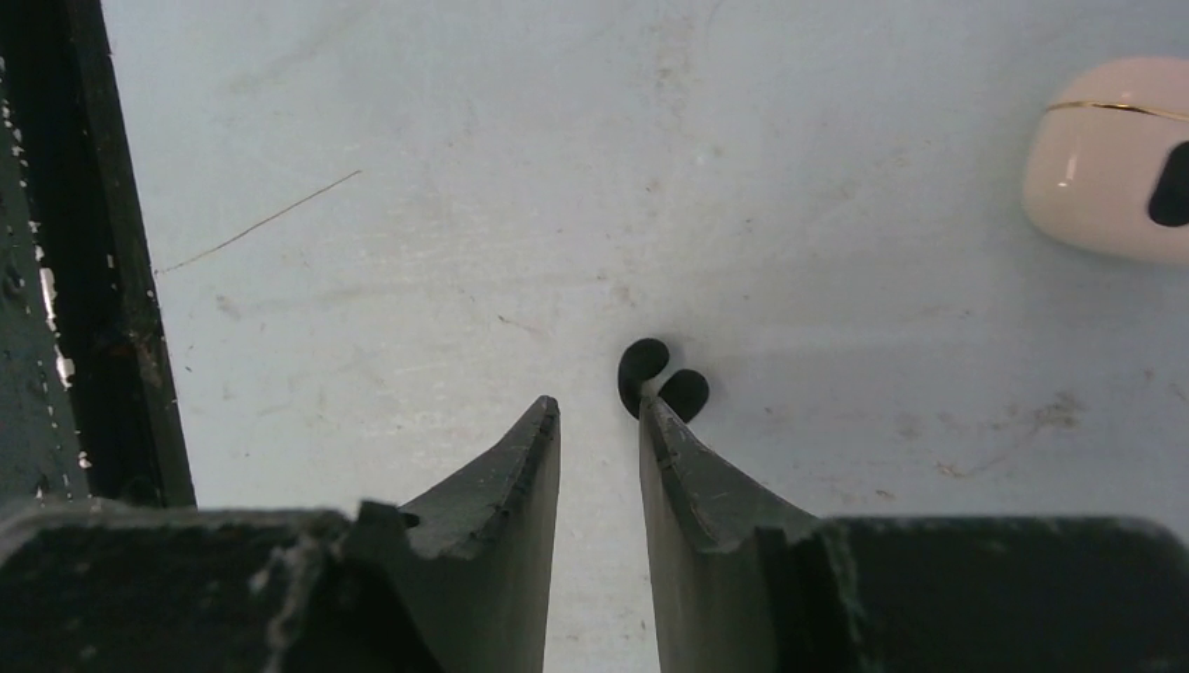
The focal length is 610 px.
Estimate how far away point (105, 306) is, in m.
0.20
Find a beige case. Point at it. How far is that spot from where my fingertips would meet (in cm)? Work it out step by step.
Where the fingertips would meet: pixel (596, 410), depth ≈ 14.9 cm
Beige case: pixel (1116, 118), depth ≈ 13.6 cm
Ahead = object depth − fingertip depth = 13.6 − 14.9 = -1.3 cm
Right of the fingertips ≈ 11.9 cm
Down from the fingertips ≈ -6.8 cm
Straight-line distance = √(ahead² + right² + down²) = √((-1.3)² + 11.9² + (-6.8)²) = 13.8 cm
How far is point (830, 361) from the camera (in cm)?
17.1
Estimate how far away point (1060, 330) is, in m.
0.16
